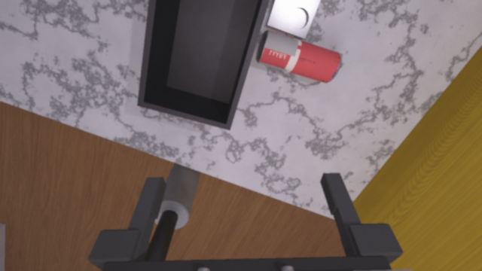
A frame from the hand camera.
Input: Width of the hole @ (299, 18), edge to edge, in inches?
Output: 1.3
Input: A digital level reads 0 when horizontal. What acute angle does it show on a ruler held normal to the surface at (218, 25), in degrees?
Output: 90
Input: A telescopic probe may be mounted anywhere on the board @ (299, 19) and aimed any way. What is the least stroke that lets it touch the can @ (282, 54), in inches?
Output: 0.3
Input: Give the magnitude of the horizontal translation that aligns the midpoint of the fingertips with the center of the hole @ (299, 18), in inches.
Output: 5.8
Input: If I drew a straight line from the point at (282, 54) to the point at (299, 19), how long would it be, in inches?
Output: 3.2
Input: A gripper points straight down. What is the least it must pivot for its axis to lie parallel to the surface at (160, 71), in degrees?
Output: 0
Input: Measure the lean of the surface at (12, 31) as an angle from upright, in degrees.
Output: 90
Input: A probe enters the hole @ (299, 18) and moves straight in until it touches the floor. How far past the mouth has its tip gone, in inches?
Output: 0.4
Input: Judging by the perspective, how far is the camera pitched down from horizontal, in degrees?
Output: 66
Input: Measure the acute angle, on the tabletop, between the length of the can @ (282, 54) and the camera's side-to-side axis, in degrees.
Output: 16
